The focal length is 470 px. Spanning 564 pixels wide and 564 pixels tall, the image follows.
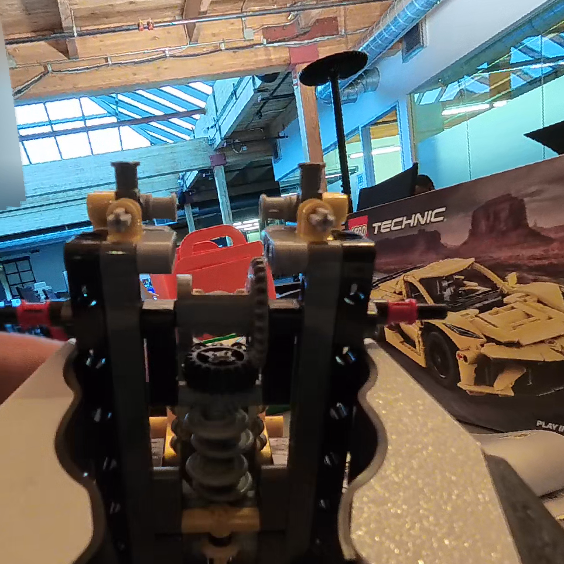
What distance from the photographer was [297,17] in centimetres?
569.4

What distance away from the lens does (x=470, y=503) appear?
76 mm

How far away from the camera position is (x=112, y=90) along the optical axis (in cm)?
529.4

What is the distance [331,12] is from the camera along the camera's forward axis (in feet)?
19.120

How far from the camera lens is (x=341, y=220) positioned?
5.01 inches

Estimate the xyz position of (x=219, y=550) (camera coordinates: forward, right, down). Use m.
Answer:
(0.125, -0.019, 0.080)

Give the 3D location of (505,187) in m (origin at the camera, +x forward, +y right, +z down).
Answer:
(0.503, 0.203, -0.077)

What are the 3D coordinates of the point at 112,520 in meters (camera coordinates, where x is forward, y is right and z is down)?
(0.116, -0.048, 0.067)

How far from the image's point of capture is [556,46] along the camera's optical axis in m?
4.820

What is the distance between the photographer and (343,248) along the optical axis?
11.6 centimetres

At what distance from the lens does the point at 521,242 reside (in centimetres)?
48.9

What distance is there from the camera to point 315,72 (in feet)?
10.527
